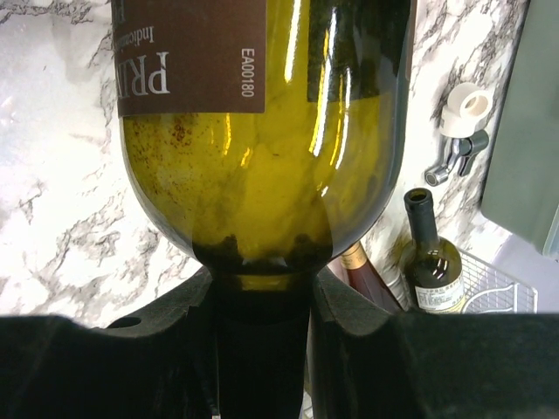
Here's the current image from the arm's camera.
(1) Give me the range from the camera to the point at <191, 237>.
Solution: ~9 centimetres.
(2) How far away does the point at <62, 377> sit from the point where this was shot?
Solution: ~4 centimetres.
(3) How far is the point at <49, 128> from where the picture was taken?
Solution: ~24 centimetres.
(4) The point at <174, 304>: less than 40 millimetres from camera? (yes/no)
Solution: No.
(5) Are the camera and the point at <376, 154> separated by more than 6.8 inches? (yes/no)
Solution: No.
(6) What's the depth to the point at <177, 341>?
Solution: ~7 centimetres.
